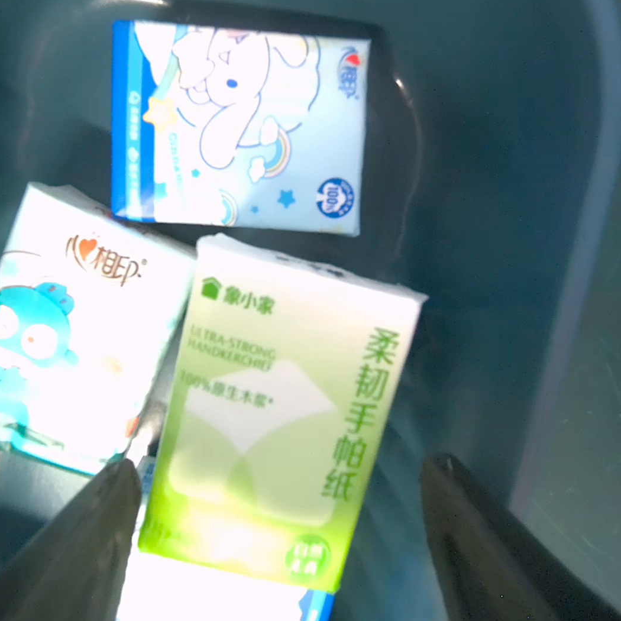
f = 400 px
Q1. How far left or right should I steer the arm to line up with the blue pack located at (238,123)?
A1. Left by 14mm.

Q2. How far ahead, along the approach direction, is the blue pack located at (238,123) from the gripper fingers?
A2. 54mm.

Q3. How far away along the pointing direction is the green pack located at (297,335) from the gripper fingertips?
A3. 12mm.

